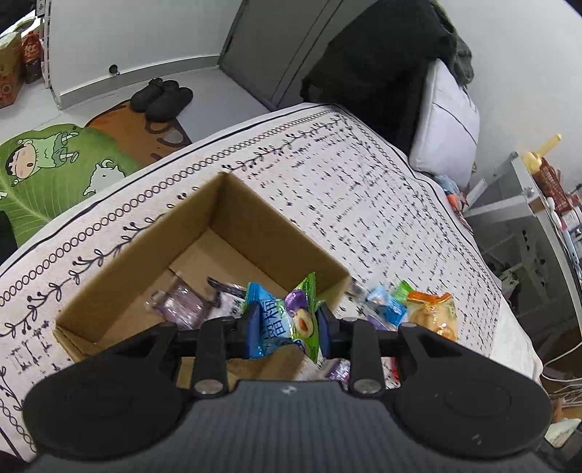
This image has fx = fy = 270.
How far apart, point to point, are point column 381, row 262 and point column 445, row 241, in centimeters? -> 23.4 centimeters.
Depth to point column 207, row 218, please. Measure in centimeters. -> 28.7 centimeters.
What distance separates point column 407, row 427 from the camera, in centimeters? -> 4.3 centimeters.
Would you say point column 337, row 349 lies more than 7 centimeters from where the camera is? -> Yep.
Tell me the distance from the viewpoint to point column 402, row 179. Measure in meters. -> 0.526 meters.
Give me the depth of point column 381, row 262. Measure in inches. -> 16.0 inches.
